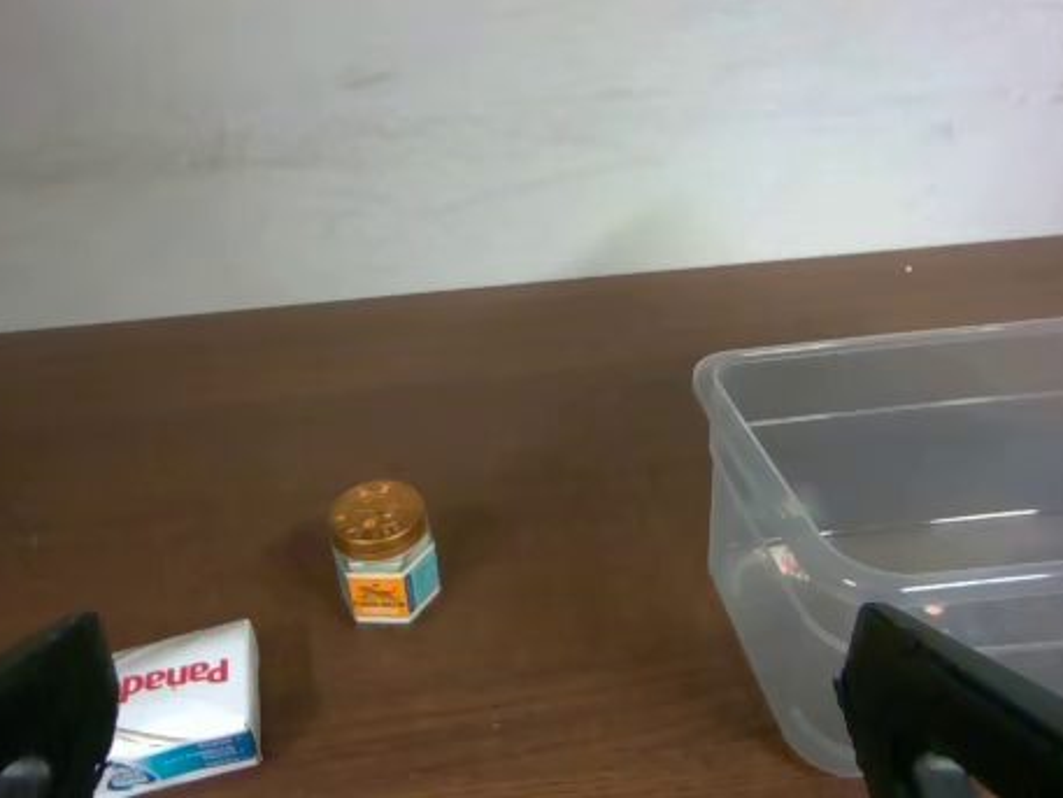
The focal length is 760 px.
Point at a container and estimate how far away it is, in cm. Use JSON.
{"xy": [973, 473], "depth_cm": 32.5}
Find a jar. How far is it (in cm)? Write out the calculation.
Position in the image: (377, 515)
Edge pixels: (371, 482), (398, 623)
Apparent span = √((398 - 371)² + (623 - 482)²) = 144 px
True span ≈ 5.9 cm
Distance = focal length × true span / apparent span = 760 × 5.9 / 144 = 31.1 cm
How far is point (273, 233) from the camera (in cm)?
59.3
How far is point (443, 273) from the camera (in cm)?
61.8
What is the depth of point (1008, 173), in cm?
61.2
